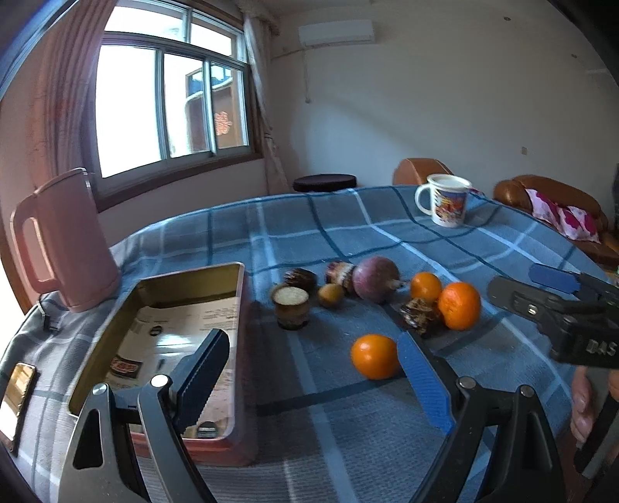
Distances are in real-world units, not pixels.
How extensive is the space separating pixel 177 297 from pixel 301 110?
2.660 m

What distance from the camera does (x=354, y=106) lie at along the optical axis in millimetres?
2090

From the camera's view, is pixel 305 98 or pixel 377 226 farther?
pixel 305 98

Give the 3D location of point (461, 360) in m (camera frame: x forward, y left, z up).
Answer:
(0.168, -0.132, -0.082)

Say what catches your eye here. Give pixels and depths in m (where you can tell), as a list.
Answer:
- purple fruit (376, 279): 0.232 m
- blue-plaid table (348, 216): 0.471 m
- pink kettle (64, 240)
- mug (446, 204): 0.419 m
- open tin (240, 309): 0.186 m

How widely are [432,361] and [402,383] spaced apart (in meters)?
0.098

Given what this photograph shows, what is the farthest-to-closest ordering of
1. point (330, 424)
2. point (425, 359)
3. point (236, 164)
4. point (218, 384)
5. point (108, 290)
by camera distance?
1. point (236, 164)
2. point (108, 290)
3. point (218, 384)
4. point (330, 424)
5. point (425, 359)

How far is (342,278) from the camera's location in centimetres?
25.9

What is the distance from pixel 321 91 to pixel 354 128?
0.576 metres

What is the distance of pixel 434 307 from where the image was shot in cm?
20.3

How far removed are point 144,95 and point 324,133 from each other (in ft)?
6.212

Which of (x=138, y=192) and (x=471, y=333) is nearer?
(x=471, y=333)

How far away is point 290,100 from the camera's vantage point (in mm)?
2199

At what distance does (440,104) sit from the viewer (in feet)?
5.881

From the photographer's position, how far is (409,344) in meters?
0.100

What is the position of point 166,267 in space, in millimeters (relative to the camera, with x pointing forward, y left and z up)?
(360, 252, -2)

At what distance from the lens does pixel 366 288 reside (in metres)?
0.237

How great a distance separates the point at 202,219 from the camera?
0.436 meters
